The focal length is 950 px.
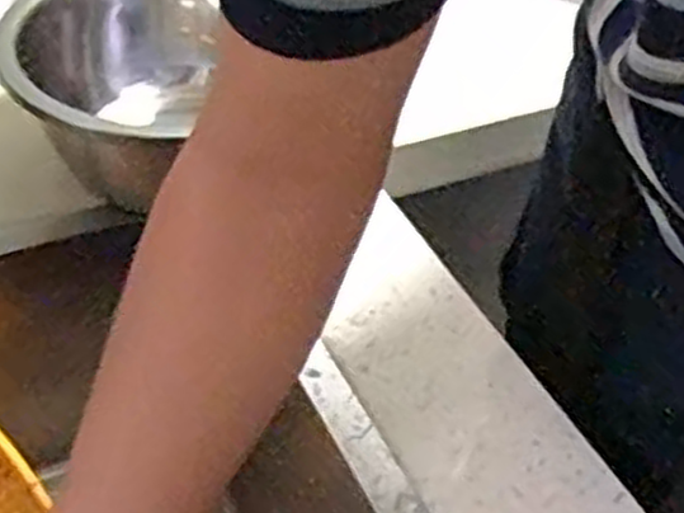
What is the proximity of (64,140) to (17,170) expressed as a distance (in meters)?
0.073

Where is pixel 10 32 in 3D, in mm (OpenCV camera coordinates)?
(-211, -143, 590)

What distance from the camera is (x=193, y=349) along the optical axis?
0.412 meters

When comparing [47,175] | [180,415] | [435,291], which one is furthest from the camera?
[47,175]

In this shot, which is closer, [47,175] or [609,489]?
[609,489]

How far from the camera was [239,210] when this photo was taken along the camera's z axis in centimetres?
40.3

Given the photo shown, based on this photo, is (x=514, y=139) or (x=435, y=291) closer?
(x=435, y=291)

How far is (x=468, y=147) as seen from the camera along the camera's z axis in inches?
28.64

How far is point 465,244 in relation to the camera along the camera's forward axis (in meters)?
0.755

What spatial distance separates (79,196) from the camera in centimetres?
61.9

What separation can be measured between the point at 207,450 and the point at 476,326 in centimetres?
20.1

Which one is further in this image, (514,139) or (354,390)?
(514,139)

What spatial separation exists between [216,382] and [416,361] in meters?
0.155

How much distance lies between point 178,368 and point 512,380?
0.204 meters

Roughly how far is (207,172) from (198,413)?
10.4 cm

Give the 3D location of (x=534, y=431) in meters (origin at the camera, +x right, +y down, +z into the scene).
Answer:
(0.100, 0.090, 0.507)

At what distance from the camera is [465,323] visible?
1.835ft

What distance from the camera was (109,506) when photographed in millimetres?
401

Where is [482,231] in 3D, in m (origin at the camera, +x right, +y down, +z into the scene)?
(0.111, -0.020, 0.757)

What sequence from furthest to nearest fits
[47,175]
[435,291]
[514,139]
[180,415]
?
[514,139], [47,175], [435,291], [180,415]

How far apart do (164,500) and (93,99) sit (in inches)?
13.48

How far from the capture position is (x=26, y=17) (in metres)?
0.607

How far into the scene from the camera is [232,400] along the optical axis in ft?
1.374
